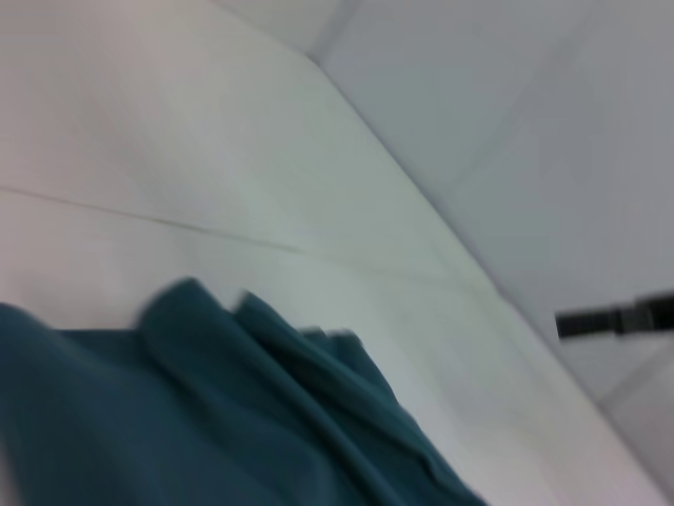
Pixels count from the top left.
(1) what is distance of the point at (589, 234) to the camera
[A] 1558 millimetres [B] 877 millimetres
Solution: [B]
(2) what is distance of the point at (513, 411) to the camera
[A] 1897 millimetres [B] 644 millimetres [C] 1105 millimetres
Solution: [B]
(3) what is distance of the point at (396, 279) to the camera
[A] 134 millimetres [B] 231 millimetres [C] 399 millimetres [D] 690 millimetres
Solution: [D]
